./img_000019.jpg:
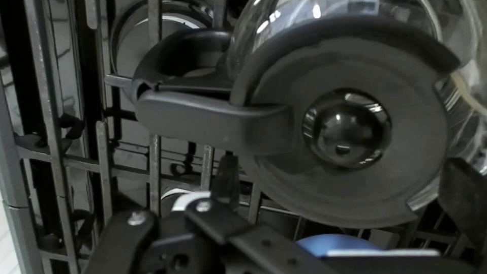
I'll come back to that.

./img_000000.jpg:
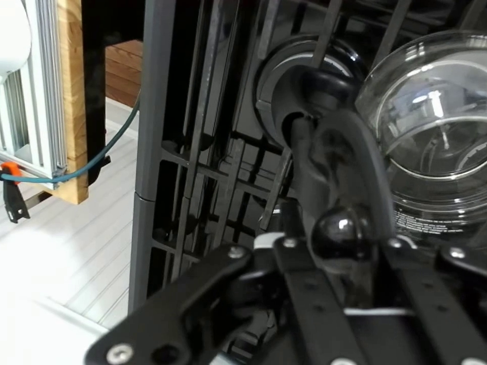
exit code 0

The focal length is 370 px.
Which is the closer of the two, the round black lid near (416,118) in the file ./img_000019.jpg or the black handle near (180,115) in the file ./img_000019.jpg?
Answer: The round black lid
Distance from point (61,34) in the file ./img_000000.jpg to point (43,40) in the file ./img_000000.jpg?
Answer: ~0.026 m
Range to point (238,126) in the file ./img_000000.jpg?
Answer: ~0.440 m
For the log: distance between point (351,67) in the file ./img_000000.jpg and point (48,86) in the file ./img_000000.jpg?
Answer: ~0.416 m
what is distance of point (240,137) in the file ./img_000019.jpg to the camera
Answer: ~0.172 m
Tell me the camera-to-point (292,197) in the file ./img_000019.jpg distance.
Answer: ~0.187 m
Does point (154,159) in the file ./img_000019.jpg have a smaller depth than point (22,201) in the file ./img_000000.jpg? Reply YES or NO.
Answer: YES
